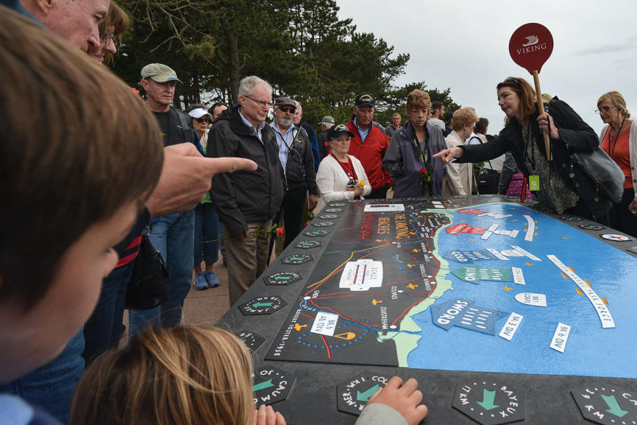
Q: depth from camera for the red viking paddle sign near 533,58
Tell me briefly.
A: Maybe 2.60 metres.
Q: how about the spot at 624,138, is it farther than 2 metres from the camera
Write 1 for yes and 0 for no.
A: 1
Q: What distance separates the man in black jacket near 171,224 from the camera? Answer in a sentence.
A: That's 2.53 metres.
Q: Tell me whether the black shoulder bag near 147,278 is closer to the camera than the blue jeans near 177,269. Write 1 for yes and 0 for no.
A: 1
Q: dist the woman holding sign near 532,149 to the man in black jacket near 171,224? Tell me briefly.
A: About 1.99 metres.
